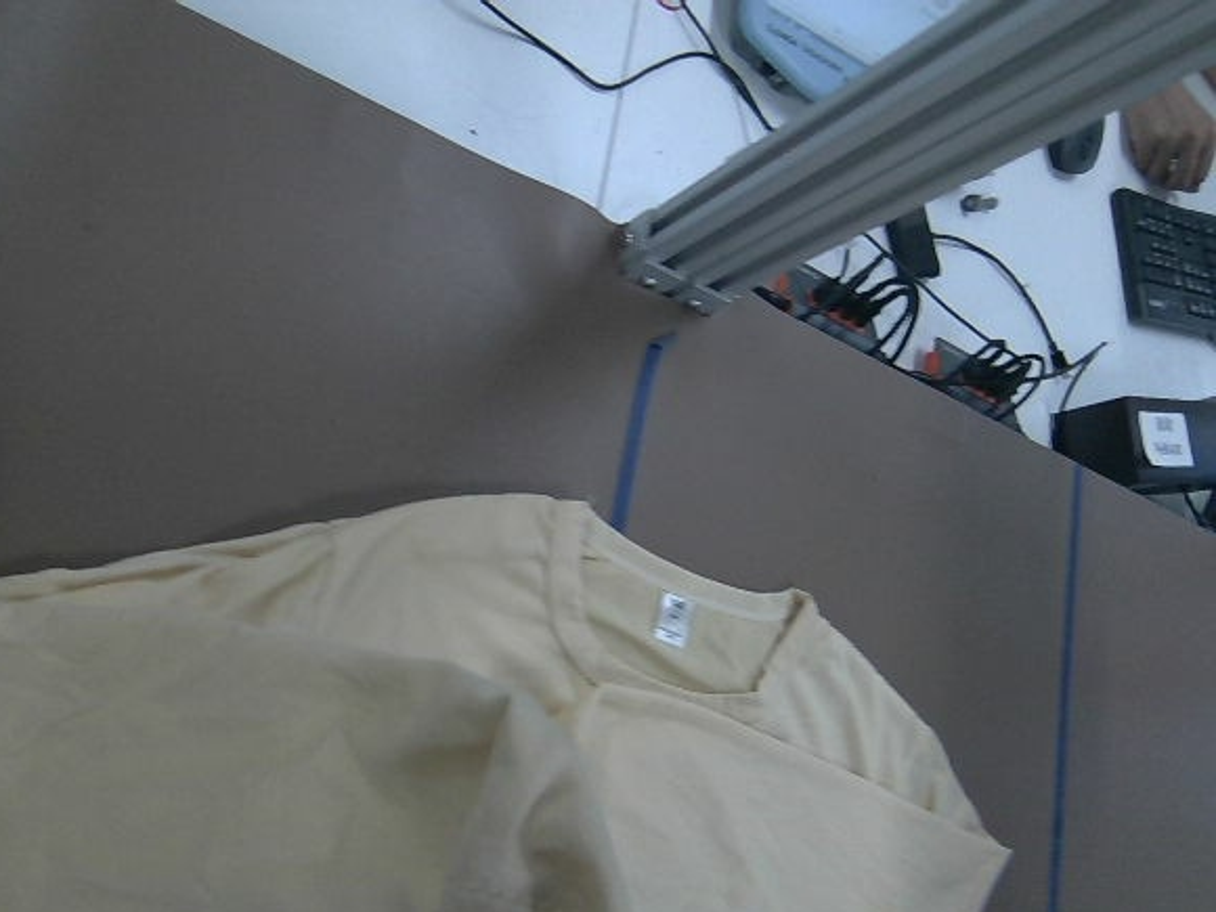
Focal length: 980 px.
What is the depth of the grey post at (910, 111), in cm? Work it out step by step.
Real size ≈ 6.3 cm
Edge pixels: (885, 60), (949, 192)
Apparent size = √((949 − 885)² + (192 − 60)²) = 147 px
Distance = focal length × real size / apparent size = 980 × 6.3 / 147 = 42.0 cm
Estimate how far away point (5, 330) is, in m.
0.373
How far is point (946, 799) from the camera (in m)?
0.602
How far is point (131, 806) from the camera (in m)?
0.368
